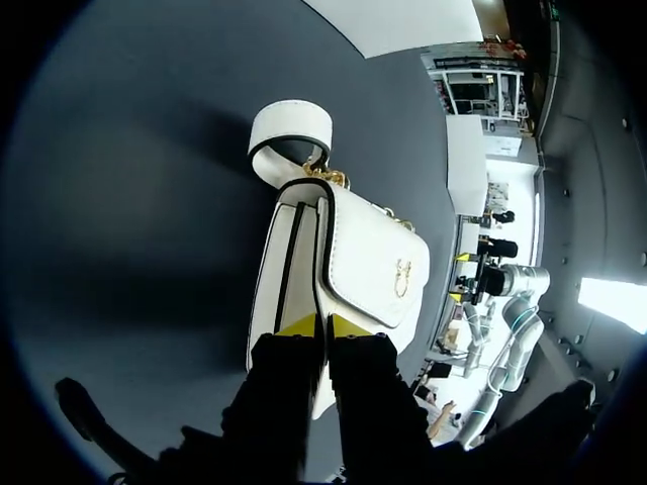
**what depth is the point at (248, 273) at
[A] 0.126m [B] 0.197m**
[A] 0.126m

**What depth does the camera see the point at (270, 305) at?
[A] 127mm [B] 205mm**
[A] 127mm

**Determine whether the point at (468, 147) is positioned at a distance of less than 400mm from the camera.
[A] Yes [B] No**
[B] No

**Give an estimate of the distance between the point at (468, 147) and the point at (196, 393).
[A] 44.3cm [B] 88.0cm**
[B] 88.0cm

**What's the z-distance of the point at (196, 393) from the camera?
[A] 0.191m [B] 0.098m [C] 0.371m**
[B] 0.098m

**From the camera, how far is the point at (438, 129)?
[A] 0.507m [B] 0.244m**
[A] 0.507m

